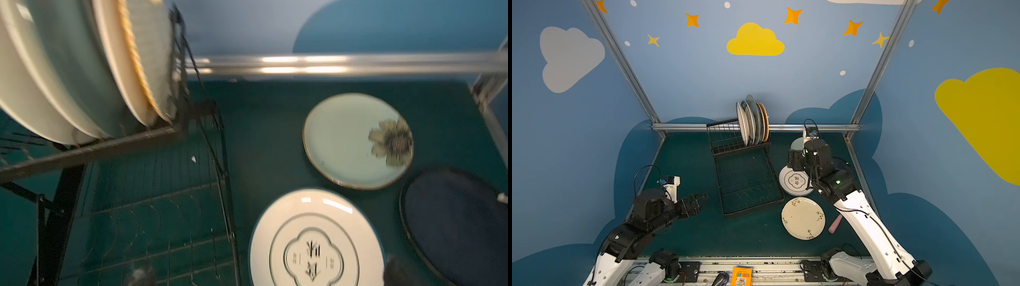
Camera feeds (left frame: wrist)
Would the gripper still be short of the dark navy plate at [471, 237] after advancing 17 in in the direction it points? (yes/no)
no

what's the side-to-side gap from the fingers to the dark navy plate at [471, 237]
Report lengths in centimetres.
Something like 30.8 cm right.

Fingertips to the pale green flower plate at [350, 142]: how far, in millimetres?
Around 425 mm, I'd say.

